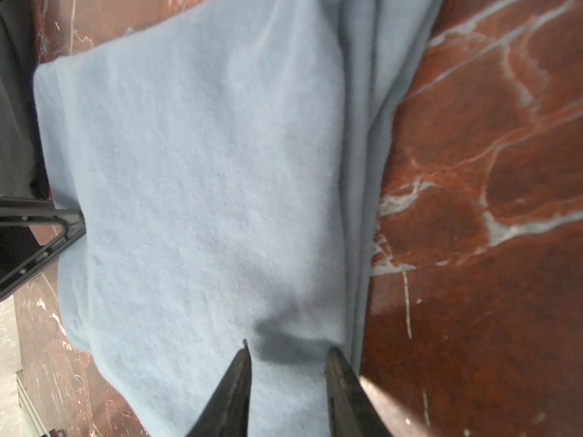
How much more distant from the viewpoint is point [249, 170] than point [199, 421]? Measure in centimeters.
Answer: 2.9
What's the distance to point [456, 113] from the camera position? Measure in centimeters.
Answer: 7.4
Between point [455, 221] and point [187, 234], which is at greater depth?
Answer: point [187, 234]
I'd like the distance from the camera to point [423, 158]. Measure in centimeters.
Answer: 7.9
